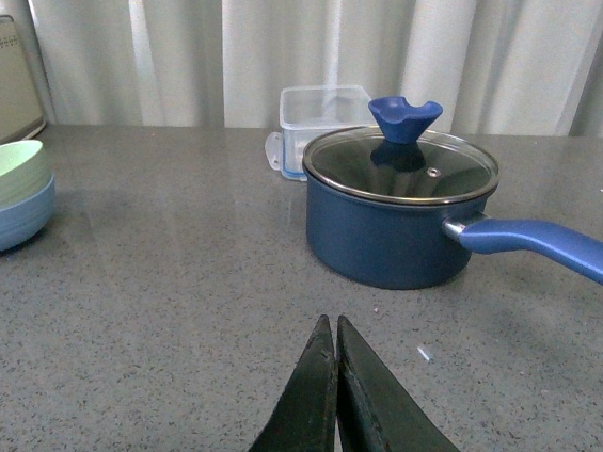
What distance is there between the surface at (x=84, y=260) and the surface at (x=85, y=197) (centimetres)?

My estimate is 14.6cm.

How far are the surface at (x=161, y=435) and the surface at (x=109, y=73) from each other (centimetres)?

About 68.4cm apart.

Of the surface at (x=109, y=73) and the surface at (x=58, y=358), which one is farther from the camera?

That would be the surface at (x=109, y=73).

